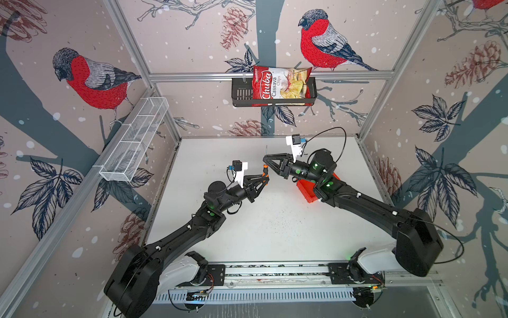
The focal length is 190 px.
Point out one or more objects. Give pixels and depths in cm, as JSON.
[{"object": "red cassava chips bag", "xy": [277, 83], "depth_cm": 88.8}]
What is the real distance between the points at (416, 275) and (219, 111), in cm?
105.9
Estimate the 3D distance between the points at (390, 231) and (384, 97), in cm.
81.4
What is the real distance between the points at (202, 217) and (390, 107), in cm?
104.1
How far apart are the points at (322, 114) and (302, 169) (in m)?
0.65
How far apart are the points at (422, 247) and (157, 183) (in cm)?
113.1
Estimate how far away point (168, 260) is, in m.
0.46
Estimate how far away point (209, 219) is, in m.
0.60
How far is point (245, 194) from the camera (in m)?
0.67
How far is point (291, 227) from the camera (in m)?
0.87
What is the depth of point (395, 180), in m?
0.97
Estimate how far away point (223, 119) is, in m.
1.18
